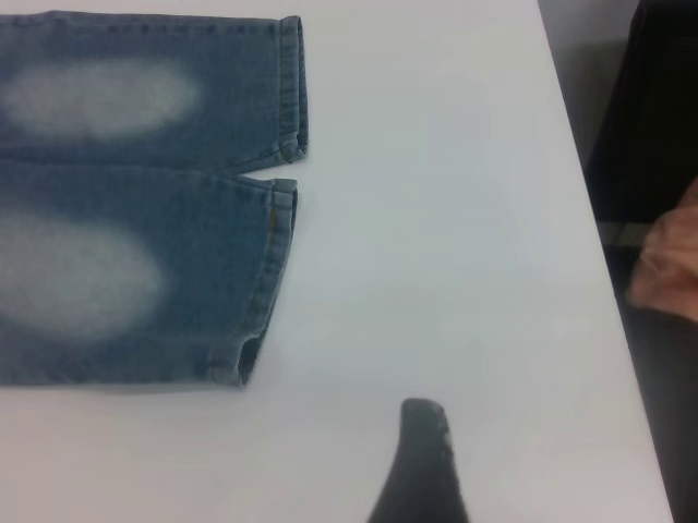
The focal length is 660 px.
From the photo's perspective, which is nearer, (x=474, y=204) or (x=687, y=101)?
(x=474, y=204)

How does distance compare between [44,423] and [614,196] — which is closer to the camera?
[44,423]

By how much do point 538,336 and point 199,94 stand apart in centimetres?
35.6

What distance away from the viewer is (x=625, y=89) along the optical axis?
3.395 feet

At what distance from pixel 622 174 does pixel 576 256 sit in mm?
749

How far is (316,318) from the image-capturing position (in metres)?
0.465

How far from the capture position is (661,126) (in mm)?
1063

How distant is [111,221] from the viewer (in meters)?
0.498

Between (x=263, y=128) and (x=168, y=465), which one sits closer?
(x=168, y=465)

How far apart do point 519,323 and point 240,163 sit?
0.255 metres

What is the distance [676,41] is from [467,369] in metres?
0.740

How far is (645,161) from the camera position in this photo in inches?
44.37

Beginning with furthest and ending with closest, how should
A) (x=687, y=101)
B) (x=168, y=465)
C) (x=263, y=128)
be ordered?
1. (x=687, y=101)
2. (x=263, y=128)
3. (x=168, y=465)

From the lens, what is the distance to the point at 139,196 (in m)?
0.504

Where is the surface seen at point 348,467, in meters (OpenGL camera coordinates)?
(0.003, -0.123, -0.408)

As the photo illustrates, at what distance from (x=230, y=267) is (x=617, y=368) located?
27.5cm

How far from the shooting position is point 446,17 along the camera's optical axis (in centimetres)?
64.8

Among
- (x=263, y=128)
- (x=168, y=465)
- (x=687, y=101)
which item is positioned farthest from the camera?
(x=687, y=101)

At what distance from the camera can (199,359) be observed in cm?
44.2

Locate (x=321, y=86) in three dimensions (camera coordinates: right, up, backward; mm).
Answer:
(-19, 163, -597)

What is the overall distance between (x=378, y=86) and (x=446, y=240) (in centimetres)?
17.6

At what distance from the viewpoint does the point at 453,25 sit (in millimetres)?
642

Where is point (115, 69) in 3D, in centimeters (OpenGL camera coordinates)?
(-20.8, 18.1, -61.0)
